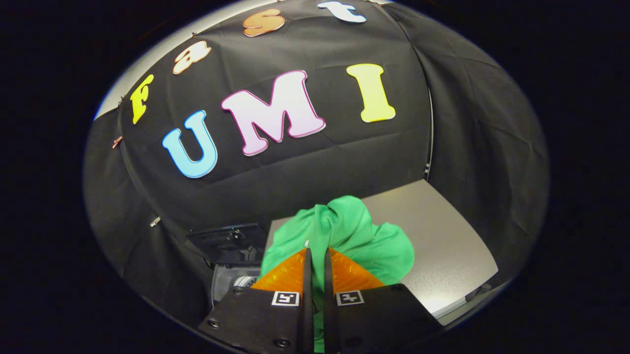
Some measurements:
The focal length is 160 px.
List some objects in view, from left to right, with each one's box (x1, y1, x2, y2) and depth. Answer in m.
1. blue letter U: [162, 110, 218, 178]; 0.603 m
2. pink letter M: [221, 70, 325, 156]; 0.514 m
3. yellow letter I: [346, 63, 395, 122]; 0.562 m

